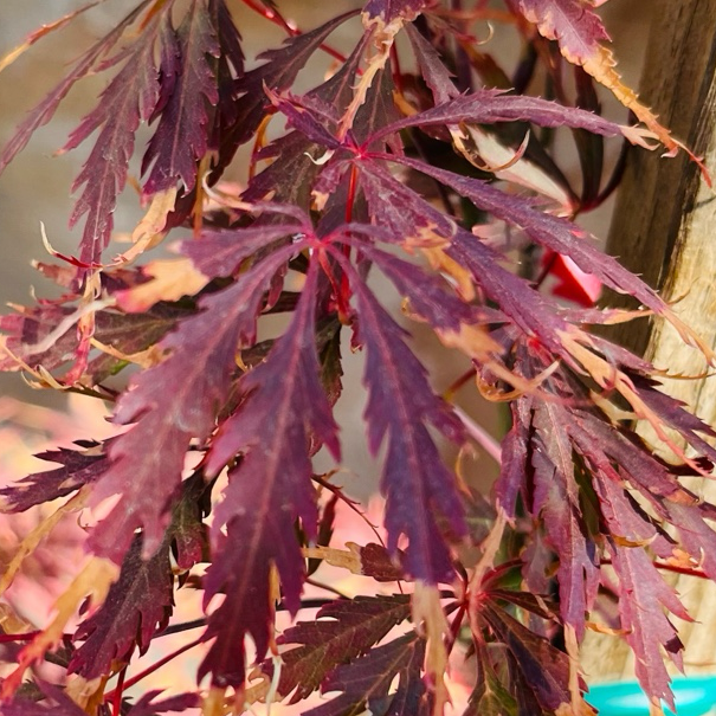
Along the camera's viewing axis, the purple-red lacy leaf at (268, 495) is 15.4 centimeters out.
